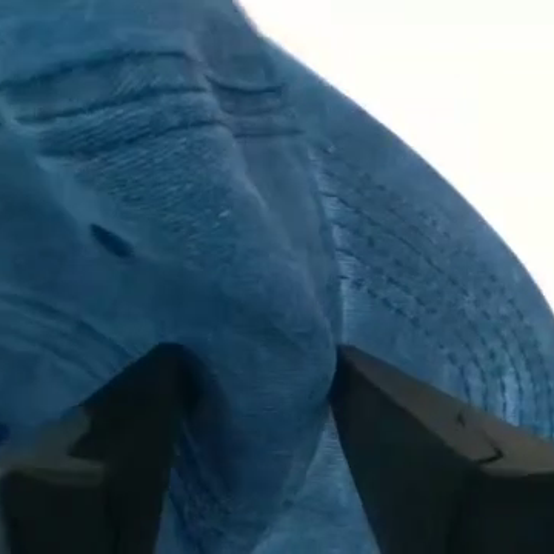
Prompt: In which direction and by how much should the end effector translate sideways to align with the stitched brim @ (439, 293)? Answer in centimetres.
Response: 4 cm right.

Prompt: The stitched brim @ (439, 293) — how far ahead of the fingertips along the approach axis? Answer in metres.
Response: 0.01 m.

